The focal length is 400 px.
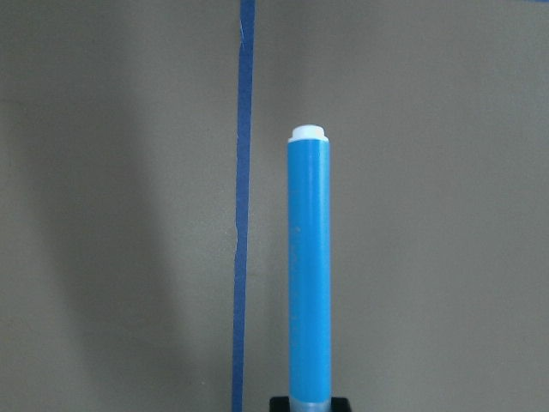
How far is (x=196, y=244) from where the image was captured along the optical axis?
1.055 feet

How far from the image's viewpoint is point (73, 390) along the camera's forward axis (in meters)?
0.358

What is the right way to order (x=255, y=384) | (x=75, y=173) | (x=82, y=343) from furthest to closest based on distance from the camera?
(x=255, y=384) > (x=82, y=343) > (x=75, y=173)

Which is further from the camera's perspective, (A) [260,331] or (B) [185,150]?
(A) [260,331]

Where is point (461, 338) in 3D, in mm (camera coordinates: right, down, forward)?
(177, 127, 373)

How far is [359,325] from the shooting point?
1.179ft

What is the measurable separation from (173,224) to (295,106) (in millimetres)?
132

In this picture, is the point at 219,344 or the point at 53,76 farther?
the point at 219,344

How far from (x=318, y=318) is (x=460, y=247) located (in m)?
0.253

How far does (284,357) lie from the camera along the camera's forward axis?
364 millimetres

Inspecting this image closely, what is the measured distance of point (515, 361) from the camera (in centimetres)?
38.8

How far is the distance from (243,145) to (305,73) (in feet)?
0.227

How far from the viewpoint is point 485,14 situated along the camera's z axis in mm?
281

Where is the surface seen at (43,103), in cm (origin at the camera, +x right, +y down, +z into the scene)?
(-16.3, -7.1, 27.7)

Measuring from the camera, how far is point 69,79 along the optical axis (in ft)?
0.897

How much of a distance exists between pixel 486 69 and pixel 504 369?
28.9 centimetres

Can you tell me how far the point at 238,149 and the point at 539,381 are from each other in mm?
383

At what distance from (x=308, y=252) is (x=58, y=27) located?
0.795 feet

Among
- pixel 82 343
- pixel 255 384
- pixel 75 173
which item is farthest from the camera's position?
pixel 255 384

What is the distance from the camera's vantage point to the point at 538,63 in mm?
295

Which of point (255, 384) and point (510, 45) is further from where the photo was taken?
point (255, 384)

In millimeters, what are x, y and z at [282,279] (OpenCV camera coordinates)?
(7, 64, 338)

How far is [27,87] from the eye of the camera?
273 mm
